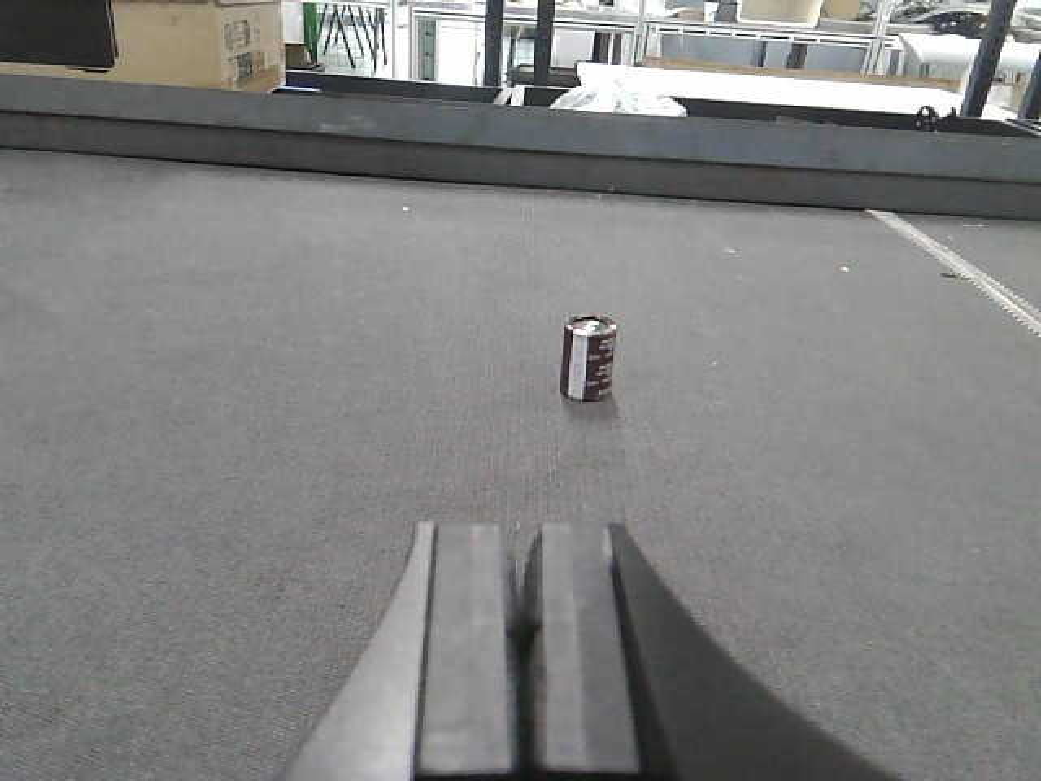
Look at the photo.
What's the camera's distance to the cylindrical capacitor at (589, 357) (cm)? The depth of the cylindrical capacitor at (589, 357) is 44.8 cm.
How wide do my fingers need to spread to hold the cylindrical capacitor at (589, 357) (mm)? Width-wise, the cylindrical capacitor at (589, 357) comes in at 29 mm.
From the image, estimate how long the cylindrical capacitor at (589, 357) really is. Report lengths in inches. Tip to tip, the cylindrical capacitor at (589, 357) measures about 2.0 in.
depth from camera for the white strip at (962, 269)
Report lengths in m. Measured from the camera, the white strip at (962, 269) is 0.706 m away.
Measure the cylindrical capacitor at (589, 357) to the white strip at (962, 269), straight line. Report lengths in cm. The cylindrical capacitor at (589, 357) and the white strip at (962, 269) are 43.9 cm apart.
